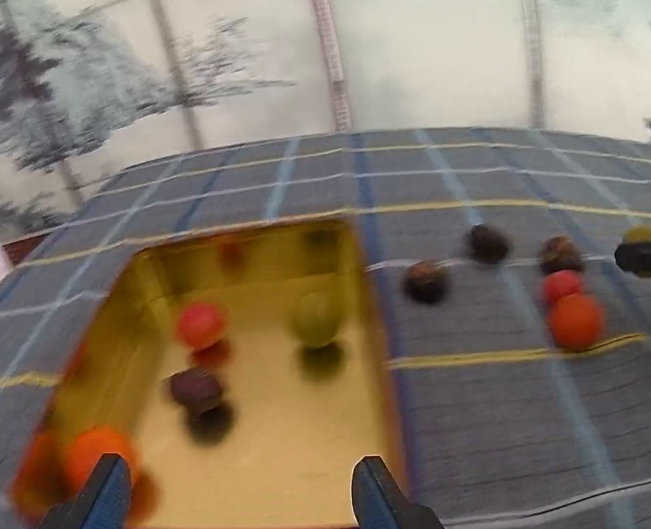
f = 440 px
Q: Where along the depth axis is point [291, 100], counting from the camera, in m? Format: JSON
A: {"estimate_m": 1.063}
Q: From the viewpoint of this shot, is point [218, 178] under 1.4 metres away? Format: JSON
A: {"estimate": true}
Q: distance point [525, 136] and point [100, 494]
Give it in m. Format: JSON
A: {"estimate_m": 0.755}
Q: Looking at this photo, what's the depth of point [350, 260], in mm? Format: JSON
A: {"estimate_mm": 335}
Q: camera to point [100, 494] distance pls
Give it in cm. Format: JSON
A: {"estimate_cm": 7.6}
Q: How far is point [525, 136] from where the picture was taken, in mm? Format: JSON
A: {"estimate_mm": 663}
